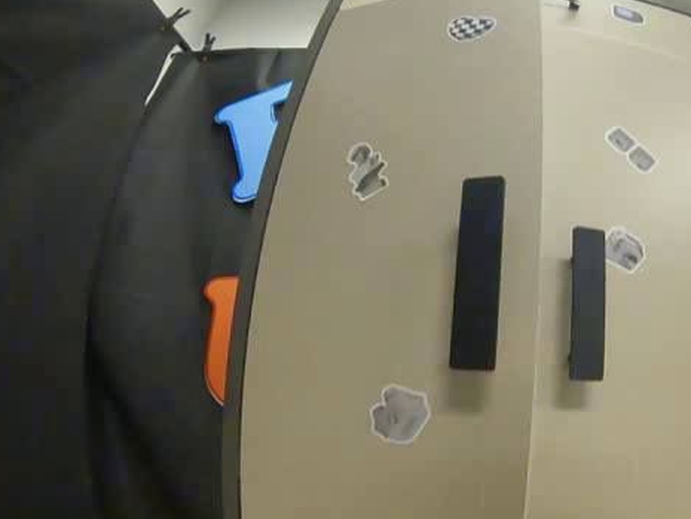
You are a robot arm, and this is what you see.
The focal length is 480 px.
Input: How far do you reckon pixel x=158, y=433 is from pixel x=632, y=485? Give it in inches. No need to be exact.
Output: 32 inches.
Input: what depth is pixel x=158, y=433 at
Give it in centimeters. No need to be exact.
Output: 82 centimeters.
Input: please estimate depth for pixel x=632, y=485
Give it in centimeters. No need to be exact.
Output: 31 centimeters.
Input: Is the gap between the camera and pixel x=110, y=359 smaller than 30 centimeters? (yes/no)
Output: No.
